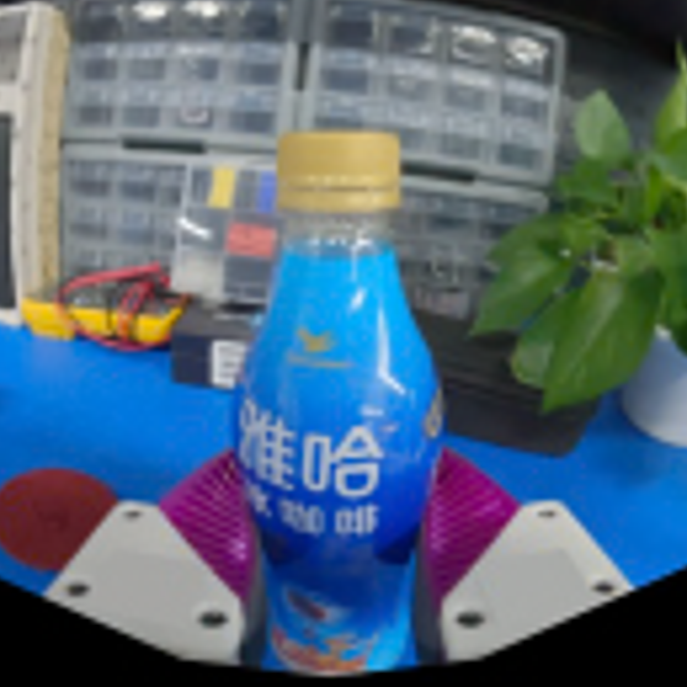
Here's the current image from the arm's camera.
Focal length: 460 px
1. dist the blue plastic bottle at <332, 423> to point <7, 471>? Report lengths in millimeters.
Roughly 281 millimeters in a straight line.
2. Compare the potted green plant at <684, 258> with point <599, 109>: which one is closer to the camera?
Pretty sure it's the potted green plant at <684, 258>.
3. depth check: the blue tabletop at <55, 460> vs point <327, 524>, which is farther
The blue tabletop at <55, 460> is the more distant one.
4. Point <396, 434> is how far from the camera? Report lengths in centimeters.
Looks like 9.7 centimeters.
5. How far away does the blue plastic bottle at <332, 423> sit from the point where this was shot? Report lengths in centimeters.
Maybe 9.3 centimeters.
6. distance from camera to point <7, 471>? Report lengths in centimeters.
Around 24.5 centimeters.
